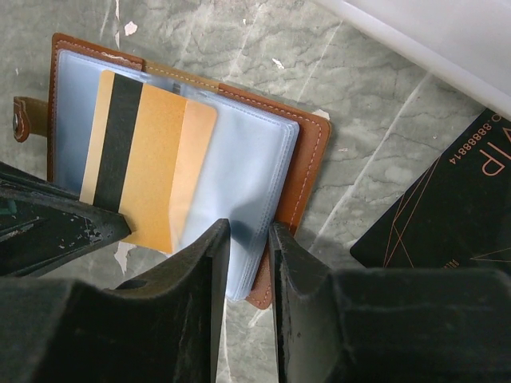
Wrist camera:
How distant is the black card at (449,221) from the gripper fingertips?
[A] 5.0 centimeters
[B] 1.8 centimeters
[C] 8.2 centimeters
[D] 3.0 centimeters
[C] 8.2 centimeters

